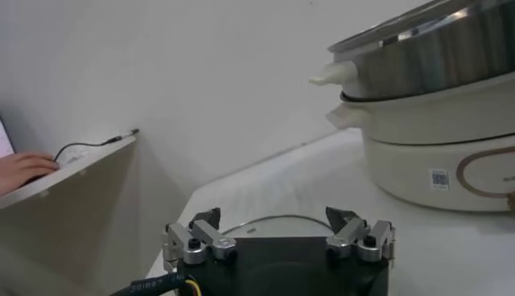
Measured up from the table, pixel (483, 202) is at 1.1 inches.
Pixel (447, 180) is 2.1 inches above the table.
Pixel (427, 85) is 6.1 inches above the table.
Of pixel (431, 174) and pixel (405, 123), pixel (431, 174) is lower.
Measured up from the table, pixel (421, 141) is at 3.8 inches.
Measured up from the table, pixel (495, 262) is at 0.0 inches.
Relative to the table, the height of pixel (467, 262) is 0.0 inches.
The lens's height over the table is 8.9 inches.
